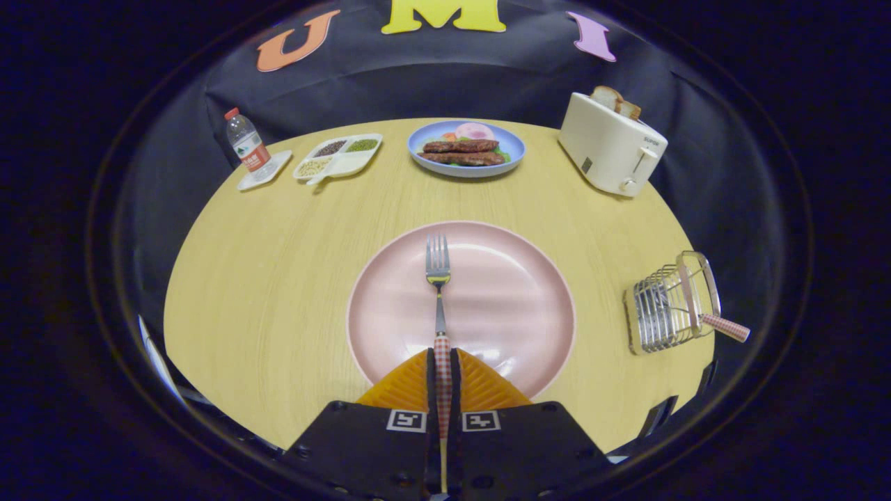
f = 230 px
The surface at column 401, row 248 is 19 mm above the work surface.
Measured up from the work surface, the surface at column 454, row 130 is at 23 mm.
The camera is 206 mm above the work surface.
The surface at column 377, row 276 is 15 mm above the work surface.
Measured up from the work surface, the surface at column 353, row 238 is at 0 mm.
